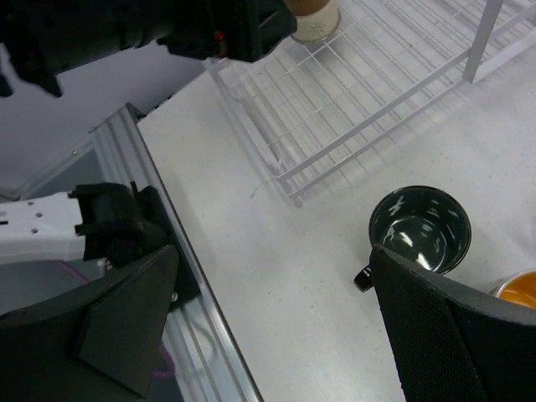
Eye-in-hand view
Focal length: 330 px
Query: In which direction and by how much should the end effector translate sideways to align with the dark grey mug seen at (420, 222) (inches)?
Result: Roughly 7 inches to the right.
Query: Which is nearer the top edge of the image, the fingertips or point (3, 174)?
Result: Point (3, 174) is closer to the top edge than the fingertips.
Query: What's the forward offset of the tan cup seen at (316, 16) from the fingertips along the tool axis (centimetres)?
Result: 39 centimetres more.
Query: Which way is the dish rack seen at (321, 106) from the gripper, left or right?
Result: Looks like right.
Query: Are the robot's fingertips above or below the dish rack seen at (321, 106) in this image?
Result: The robot's fingertips appear below the dish rack seen at (321, 106) in the image.
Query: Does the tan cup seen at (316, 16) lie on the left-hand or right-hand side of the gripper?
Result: Pretty sure it's right.
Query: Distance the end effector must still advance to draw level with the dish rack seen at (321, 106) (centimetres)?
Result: 34 centimetres.
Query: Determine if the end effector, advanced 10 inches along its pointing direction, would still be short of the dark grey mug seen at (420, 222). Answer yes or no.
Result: No.
